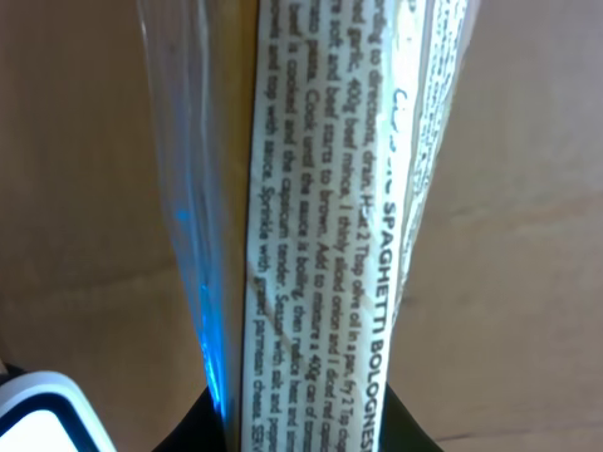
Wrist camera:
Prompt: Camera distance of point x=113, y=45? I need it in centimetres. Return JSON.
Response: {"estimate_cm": 18.5}

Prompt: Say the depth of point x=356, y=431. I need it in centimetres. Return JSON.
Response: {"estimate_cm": 6.3}

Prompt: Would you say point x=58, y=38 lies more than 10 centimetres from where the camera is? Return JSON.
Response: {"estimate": true}

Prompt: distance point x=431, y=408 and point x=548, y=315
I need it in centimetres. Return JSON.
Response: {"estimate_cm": 8.2}

